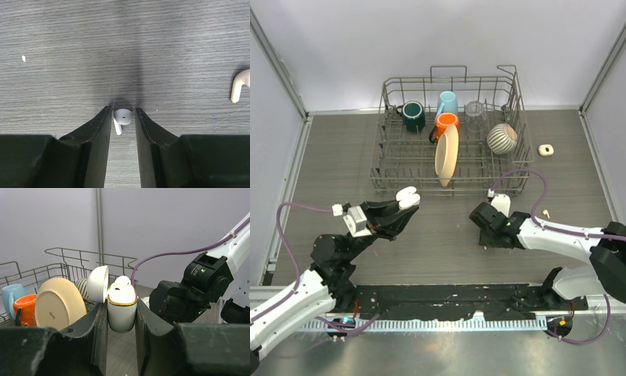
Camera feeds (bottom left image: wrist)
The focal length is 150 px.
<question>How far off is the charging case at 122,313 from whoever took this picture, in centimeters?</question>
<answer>I'd estimate 11.0 centimeters.</answer>
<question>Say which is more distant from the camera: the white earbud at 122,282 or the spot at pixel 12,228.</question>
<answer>The spot at pixel 12,228 is farther.</answer>
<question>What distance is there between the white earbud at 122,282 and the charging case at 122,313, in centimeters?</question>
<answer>I get 3.3 centimeters.</answer>
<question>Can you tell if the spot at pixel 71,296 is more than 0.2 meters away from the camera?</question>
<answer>Yep</answer>
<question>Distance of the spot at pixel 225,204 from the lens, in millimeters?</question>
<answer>It's about 609 millimeters away.</answer>
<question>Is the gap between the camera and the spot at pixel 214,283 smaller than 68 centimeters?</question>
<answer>Yep</answer>
